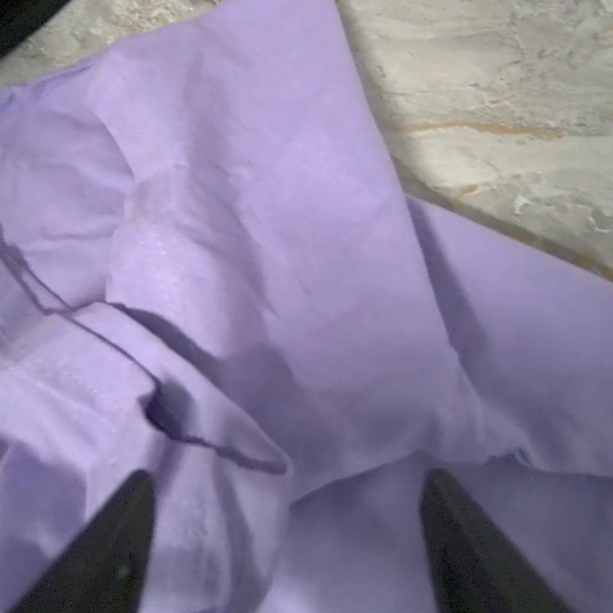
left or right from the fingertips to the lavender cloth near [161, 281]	left
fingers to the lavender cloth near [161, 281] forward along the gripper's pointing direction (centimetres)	6.0
